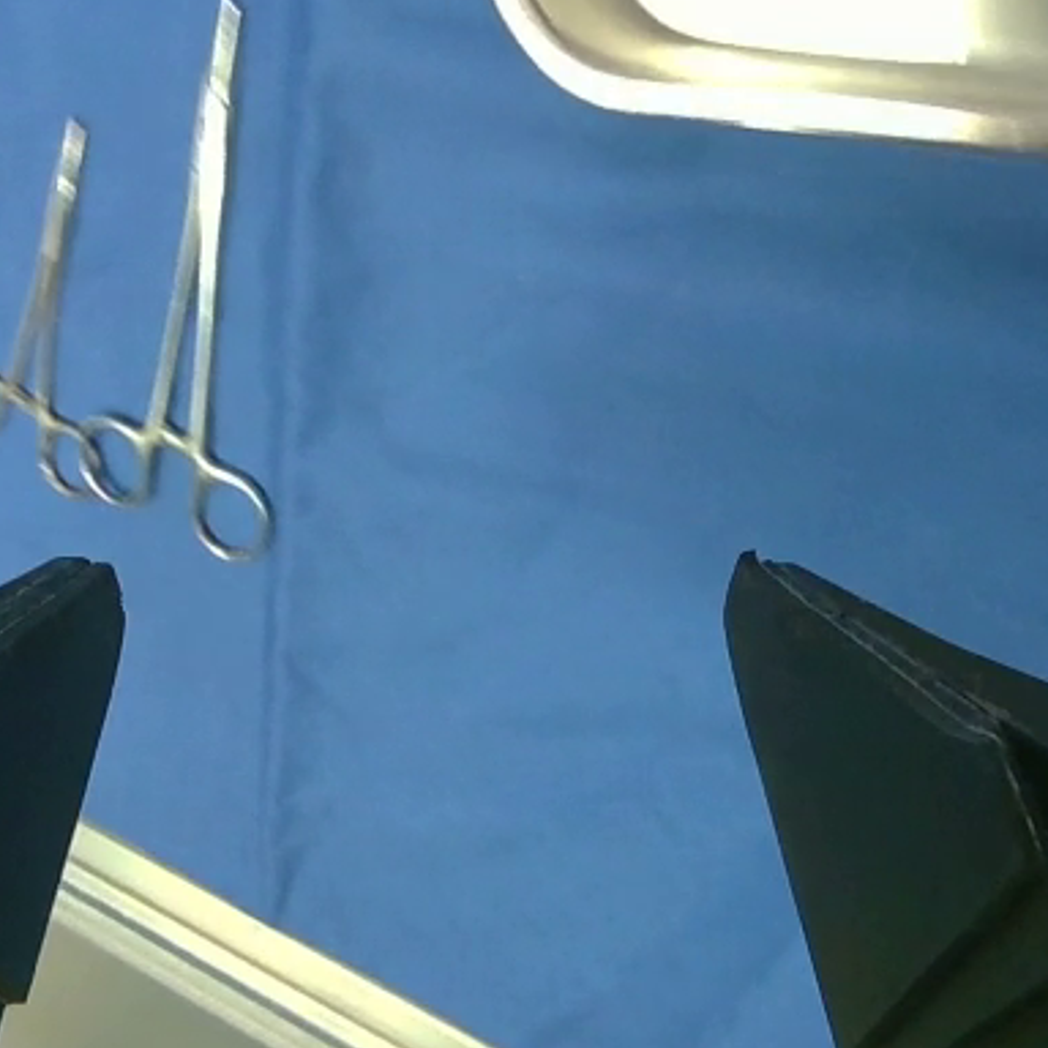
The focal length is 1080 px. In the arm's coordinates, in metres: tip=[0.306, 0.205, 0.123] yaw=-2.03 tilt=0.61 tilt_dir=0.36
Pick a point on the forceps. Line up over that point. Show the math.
Forceps: at (189, 301)
Going straight down, the gripper lands at: (641, 316)
Offset right in the picture ≈ -0.128 m
Offset up in the picture ≈ -0.019 m
Picture right, in the arm's axes = (cos(yaw), sin(yaw)) = (cos(-2.03), sin(-2.03)) = (-0.443, -0.896)
Picture up, in the arm's axes = (-sin(yaw), cos(yaw)) = (0.896, -0.443)
Move = offset right * picture right + offset up * picture up = -0.128 * (-0.443, -0.896) + (-0.019) * (0.896, -0.443) = (0.040, 0.123) m
Goal = tip + move = (0.306, 0.205) + (0.040, 0.123) = (0.346, 0.328) m
Length of the move = sqrt(0.040^2 + 0.123^2) = 0.129 m
Lined up before the move (within 0.02 m)? 0.129 >= 0.02, so no
